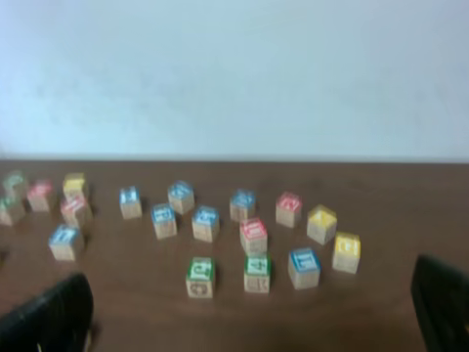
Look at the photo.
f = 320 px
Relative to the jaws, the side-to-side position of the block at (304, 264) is 74 mm right.
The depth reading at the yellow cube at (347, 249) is 401 mm.
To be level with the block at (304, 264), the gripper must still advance 231 mm.
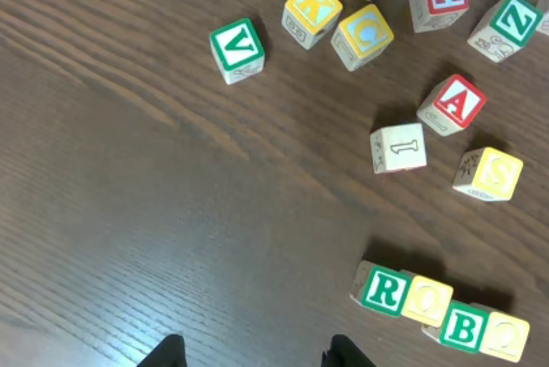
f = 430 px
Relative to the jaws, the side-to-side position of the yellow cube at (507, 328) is 180 mm right.
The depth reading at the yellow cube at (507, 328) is 295 mm.
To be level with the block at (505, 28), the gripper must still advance 251 mm.
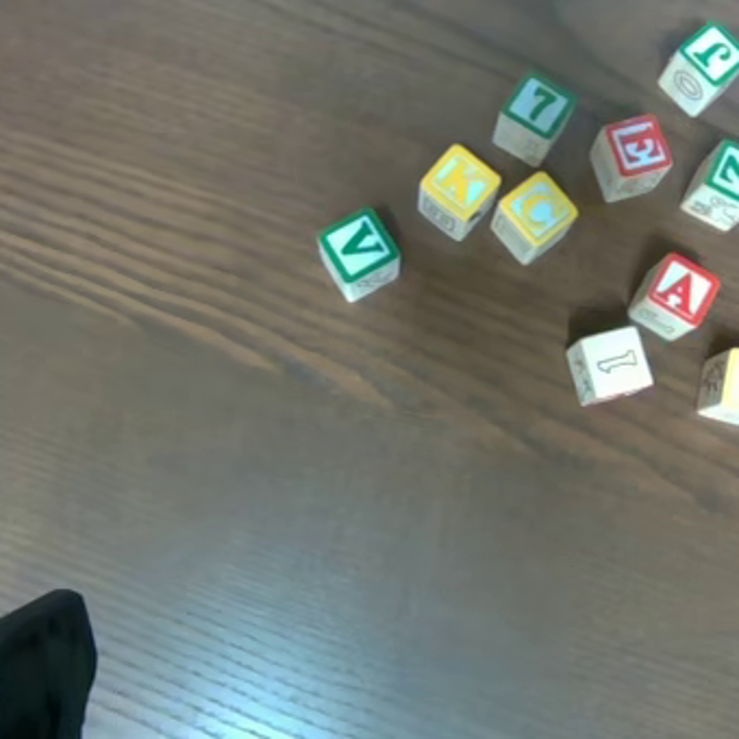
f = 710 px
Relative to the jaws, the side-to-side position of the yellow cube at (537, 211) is 51 mm right.
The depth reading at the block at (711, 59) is 370 mm.
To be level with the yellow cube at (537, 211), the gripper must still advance 280 mm.
